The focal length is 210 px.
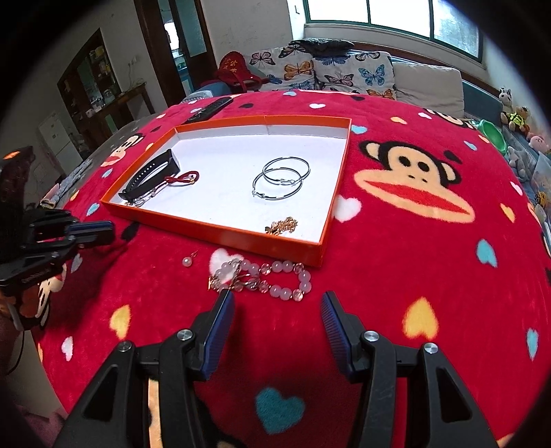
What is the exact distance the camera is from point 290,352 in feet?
0.38

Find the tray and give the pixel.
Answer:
(241,238)

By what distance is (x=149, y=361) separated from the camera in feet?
0.20

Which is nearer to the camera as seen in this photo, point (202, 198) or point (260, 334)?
point (260, 334)

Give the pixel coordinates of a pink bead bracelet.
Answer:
[276, 279]

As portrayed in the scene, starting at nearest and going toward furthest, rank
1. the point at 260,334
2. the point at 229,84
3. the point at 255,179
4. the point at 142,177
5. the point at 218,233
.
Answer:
the point at 260,334, the point at 218,233, the point at 255,179, the point at 142,177, the point at 229,84

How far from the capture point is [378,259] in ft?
0.47

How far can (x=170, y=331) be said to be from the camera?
13.1 cm

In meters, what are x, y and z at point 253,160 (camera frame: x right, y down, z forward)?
(-0.026, -0.090, 0.234)

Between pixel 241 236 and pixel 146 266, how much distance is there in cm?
10.4

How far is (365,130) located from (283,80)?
144.5 centimetres

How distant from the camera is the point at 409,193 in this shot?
6.94 inches

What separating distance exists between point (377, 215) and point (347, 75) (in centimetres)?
151.2

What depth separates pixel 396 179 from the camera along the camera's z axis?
18.9 centimetres

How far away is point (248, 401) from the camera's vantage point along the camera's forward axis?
0.10 metres

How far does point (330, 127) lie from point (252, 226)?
0.540ft

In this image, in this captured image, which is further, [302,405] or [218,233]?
[218,233]

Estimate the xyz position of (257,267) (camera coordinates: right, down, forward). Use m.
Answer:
(-0.013, 0.021, 0.151)

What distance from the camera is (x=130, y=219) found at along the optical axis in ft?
0.69
